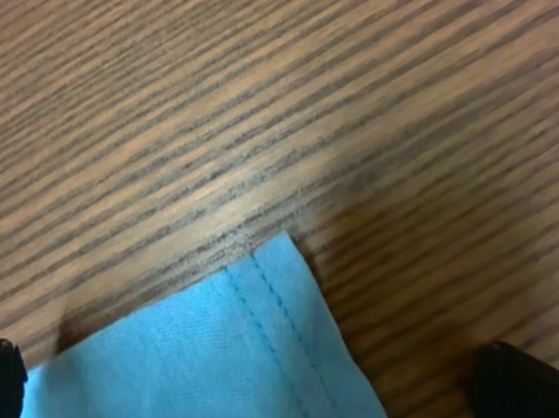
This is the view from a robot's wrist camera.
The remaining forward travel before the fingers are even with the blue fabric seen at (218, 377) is 0.3 in.
